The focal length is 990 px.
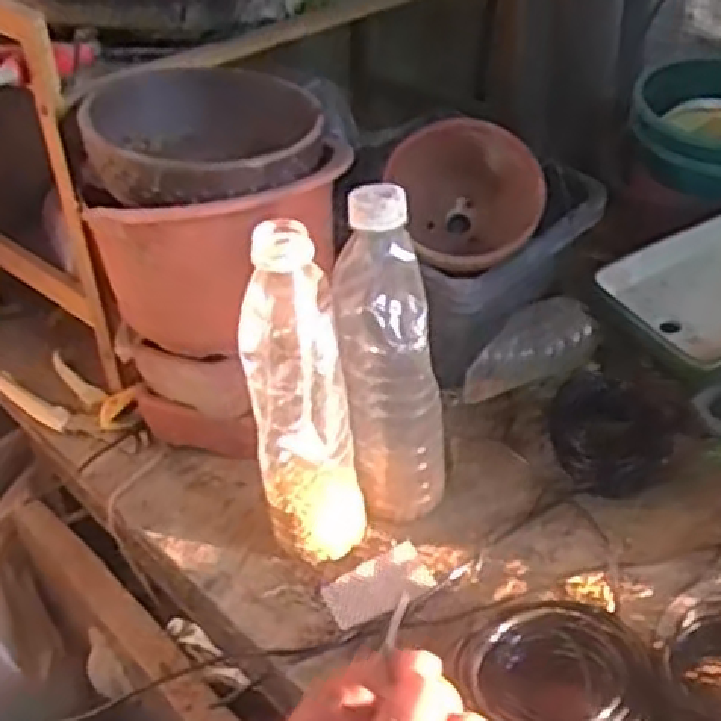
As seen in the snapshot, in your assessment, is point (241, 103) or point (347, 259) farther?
point (241, 103)

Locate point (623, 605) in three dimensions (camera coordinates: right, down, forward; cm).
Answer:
(15.0, 14.0, 55.1)

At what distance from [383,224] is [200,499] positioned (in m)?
0.236

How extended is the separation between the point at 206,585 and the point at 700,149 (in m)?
0.527

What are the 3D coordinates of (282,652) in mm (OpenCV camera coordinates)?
(-44, 166, 552)

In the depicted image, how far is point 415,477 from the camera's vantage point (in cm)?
61.0

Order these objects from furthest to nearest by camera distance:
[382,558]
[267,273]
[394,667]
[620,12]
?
[620,12]
[382,558]
[267,273]
[394,667]

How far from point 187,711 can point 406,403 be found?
0.227 metres

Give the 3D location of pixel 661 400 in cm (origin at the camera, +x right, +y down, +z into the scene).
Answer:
(21.9, 3.0, 71.4)

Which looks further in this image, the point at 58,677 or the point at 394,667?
the point at 58,677

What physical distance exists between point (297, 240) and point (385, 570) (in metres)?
0.206

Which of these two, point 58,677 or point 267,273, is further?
point 58,677

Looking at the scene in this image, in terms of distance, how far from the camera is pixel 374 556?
0.607 m

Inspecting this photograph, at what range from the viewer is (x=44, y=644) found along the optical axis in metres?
0.734

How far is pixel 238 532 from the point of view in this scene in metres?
0.627

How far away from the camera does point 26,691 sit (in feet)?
2.312

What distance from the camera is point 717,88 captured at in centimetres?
82.9

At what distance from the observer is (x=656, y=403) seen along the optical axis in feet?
2.338

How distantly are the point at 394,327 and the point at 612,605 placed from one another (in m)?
0.203

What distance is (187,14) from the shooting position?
0.686 metres

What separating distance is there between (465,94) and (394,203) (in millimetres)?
578

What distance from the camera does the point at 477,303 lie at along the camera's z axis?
2.186ft

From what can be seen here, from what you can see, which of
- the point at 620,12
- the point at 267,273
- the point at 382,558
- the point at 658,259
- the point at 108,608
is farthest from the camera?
the point at 620,12
